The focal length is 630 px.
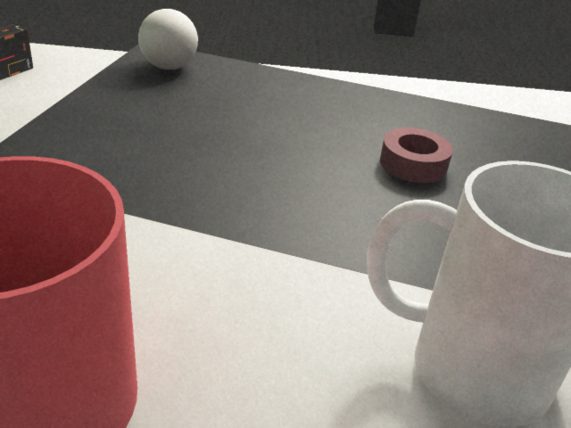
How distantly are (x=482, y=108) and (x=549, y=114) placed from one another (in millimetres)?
66

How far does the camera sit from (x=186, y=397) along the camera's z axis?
0.31 metres

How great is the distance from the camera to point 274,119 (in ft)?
1.82

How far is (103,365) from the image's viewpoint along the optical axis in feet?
0.83

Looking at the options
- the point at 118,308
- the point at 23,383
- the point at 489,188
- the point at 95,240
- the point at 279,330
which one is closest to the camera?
the point at 23,383

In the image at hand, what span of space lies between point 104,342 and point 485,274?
0.525 feet

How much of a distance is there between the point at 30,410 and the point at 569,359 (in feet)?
0.77

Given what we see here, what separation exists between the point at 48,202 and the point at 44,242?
24mm

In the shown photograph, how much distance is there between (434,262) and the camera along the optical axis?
1.343 ft

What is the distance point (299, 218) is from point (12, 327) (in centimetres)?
24.8

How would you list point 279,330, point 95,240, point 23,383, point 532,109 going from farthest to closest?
point 532,109, point 279,330, point 95,240, point 23,383

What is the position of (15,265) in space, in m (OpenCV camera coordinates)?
(-0.129, 0.025, 0.301)

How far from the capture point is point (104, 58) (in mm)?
629

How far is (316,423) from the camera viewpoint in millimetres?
302

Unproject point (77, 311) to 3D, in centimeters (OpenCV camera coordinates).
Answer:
(-7.5, 3.5, 22.5)

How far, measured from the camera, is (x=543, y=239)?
0.32 metres

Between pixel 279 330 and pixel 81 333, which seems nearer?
pixel 81 333

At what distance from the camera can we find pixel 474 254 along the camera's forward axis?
27.2 centimetres

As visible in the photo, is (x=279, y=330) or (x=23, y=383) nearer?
(x=23, y=383)

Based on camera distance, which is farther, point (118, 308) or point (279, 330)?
point (279, 330)

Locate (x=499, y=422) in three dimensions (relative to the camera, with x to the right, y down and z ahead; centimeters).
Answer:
(10.4, 10.2, 30.7)

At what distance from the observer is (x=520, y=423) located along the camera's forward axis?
0.31 m

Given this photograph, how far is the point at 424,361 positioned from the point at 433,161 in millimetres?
197
